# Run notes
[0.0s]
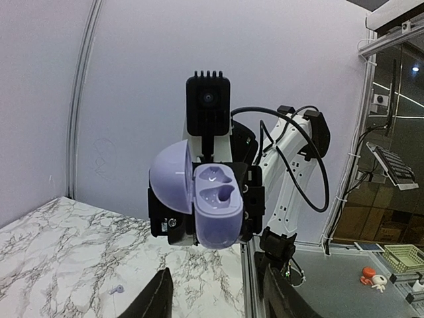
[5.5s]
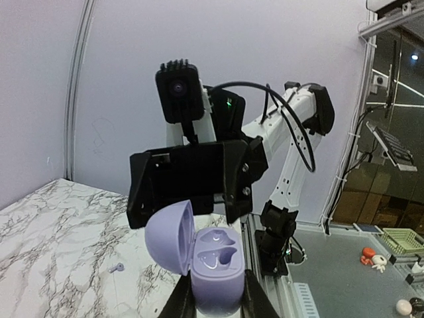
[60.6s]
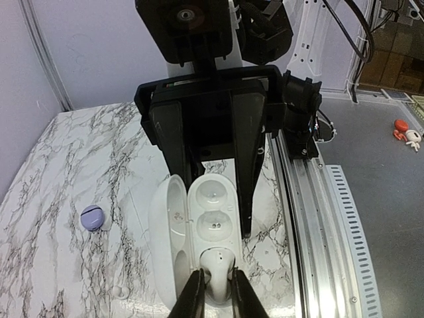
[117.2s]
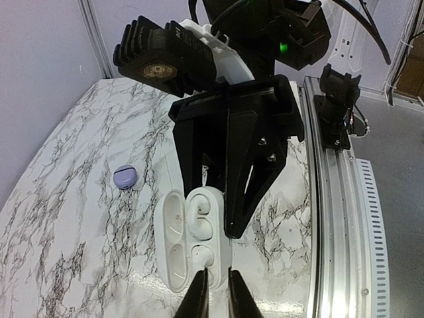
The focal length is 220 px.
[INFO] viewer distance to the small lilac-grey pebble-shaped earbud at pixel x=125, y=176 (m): 0.403
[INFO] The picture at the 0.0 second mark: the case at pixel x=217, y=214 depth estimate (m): 0.085
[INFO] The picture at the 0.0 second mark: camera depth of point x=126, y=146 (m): 0.746
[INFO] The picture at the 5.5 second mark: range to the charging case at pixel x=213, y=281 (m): 0.069
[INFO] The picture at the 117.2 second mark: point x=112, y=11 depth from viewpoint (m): 0.577
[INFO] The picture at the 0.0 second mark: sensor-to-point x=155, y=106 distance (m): 0.711
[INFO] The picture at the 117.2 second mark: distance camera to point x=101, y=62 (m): 0.720
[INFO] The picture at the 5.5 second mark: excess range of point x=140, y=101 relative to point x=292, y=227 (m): 0.206
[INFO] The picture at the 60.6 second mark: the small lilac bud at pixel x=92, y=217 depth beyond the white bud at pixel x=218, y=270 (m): 0.269
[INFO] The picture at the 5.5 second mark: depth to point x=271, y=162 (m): 0.726
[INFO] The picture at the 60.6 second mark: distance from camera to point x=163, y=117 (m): 0.124
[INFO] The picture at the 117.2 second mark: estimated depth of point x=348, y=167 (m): 0.407
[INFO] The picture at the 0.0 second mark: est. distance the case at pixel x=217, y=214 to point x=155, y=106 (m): 0.690
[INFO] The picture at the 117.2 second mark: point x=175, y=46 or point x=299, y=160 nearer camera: point x=175, y=46
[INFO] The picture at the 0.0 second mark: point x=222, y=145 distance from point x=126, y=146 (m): 0.638
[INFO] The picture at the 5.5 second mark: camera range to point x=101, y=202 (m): 0.641
